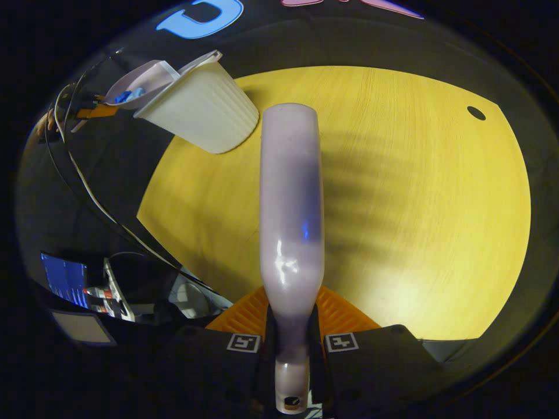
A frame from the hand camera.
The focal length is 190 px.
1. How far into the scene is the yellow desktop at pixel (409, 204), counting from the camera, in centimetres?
Approx. 21.3 cm.
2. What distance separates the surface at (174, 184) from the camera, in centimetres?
Approx. 41.4 cm.
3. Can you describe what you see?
My gripper with orange fingers is holding a long, pale, smooth object over a yellow wood-grain table, with a white container at the upper left and cables on the dark area to the left.
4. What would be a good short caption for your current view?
Gripper holding a pale bottle-shaped object above a yellow table
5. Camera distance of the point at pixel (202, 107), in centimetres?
Approx. 22.5 cm.
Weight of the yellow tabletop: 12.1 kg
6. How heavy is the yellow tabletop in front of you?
The yellow tabletop weighs 12.1 kg.
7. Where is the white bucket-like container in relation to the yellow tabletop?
It is at the upper-left edge of the yellow tabletop, tilted towards the left.
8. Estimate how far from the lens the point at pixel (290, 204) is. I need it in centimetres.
Approx. 9.2 cm.
